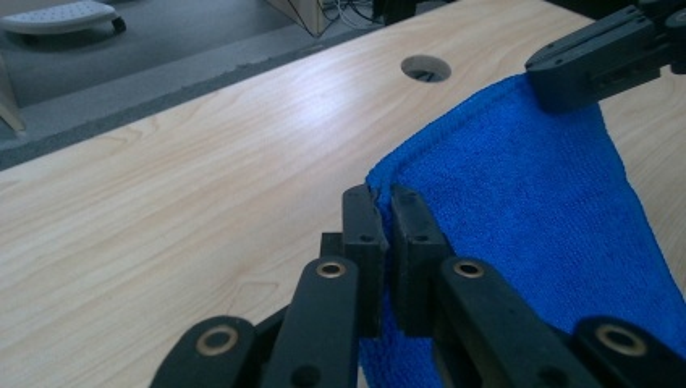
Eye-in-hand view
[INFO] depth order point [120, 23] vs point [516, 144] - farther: Point [120, 23]
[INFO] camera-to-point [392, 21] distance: 1.466 m
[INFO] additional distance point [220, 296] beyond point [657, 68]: 0.065 m
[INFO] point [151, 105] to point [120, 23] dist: 0.590 m
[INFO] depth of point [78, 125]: 1.125 m
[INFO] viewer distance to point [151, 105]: 1.197 m
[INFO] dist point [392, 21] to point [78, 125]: 1.222 m
